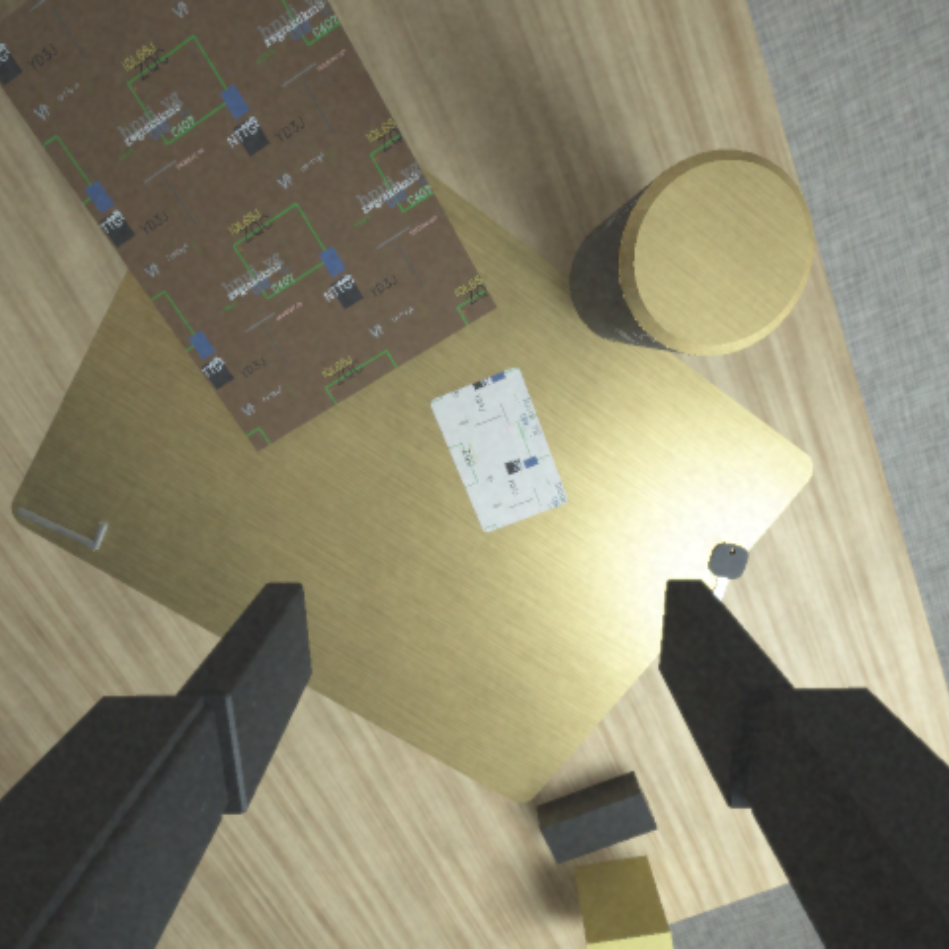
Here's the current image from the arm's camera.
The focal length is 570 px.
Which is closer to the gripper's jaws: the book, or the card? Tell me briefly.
closer: the card

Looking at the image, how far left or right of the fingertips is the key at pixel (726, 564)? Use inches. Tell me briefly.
Probably 5.9in right.

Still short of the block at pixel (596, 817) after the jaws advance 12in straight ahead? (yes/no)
No.

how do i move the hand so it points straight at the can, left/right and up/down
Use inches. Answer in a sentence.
It needs 2.8in right and 3.1in up.

